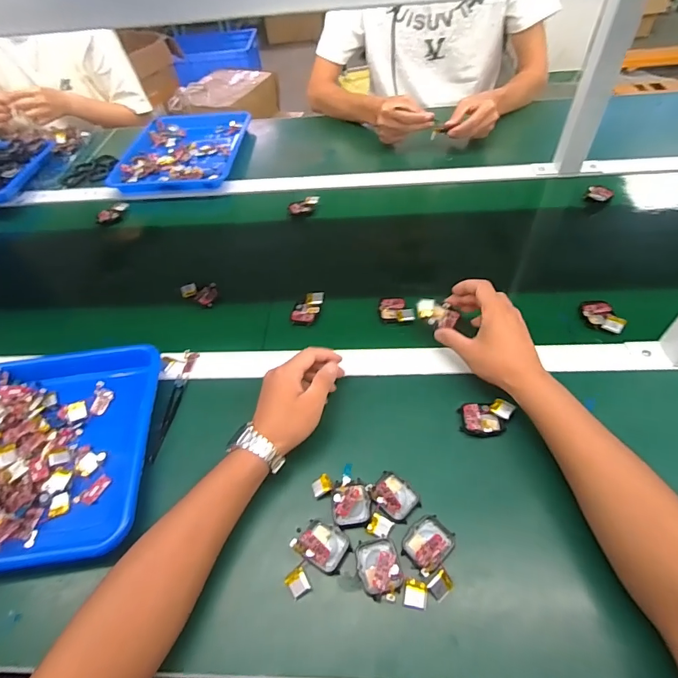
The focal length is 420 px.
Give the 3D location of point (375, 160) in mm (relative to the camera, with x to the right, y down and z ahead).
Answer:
(79, -389, 908)

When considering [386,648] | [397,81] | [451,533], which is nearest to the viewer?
[386,648]

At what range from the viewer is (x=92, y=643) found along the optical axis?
308 mm

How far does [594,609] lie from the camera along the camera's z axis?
35.0 cm

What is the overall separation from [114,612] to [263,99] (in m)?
2.44

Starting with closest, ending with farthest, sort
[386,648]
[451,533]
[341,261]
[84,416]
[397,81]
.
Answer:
[386,648] < [451,533] < [84,416] < [397,81] < [341,261]

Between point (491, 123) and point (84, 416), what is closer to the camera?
point (84, 416)

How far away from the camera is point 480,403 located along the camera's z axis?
0.47 meters

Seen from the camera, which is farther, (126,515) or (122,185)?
(122,185)

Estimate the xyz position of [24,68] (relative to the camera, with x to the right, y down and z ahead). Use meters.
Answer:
(-0.767, -0.661, 1.019)

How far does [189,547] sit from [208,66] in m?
2.70

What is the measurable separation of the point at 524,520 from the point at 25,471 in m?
0.51

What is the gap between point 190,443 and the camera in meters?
0.50

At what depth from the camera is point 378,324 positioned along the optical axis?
57.1cm

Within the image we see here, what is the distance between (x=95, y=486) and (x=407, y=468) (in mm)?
334

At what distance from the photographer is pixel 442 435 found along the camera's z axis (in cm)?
46.7

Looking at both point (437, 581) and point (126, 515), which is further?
point (126, 515)

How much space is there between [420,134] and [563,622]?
2.971 ft

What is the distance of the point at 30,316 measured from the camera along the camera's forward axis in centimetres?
161.9

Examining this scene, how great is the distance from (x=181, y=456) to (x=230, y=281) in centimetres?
130.4

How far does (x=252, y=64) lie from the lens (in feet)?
7.98

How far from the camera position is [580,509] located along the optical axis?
15.18 inches

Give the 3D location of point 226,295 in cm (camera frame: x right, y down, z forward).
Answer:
(-47.1, -18.0, 174.4)
